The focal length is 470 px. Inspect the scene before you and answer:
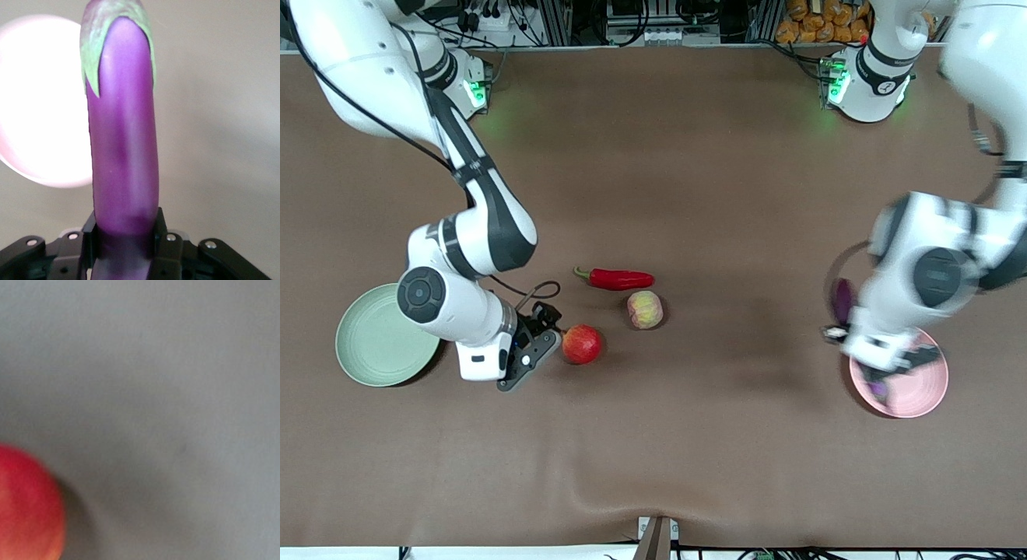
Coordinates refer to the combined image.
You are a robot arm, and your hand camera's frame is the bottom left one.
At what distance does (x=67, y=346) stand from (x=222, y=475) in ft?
0.36

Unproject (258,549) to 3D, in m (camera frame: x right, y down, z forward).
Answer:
(0.061, 0.067, 0.241)

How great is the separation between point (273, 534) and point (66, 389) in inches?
5.24

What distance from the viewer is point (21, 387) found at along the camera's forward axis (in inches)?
10.28

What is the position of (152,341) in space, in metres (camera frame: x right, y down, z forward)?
(0.006, -0.042, 0.256)

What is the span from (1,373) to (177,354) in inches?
3.84

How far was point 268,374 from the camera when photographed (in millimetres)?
249

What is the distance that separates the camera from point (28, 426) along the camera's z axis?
259mm

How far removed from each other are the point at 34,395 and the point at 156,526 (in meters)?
0.10

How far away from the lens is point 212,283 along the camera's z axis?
0.26 m

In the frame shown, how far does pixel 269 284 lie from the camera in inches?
9.96

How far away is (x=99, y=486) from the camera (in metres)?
0.25

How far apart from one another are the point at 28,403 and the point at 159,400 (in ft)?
0.24

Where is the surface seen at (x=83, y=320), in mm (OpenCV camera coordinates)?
(-31, -54, 261)

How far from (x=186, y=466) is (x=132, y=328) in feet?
0.26

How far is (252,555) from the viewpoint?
0.790 ft

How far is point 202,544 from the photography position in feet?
0.80

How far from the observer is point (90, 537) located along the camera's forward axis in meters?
0.25
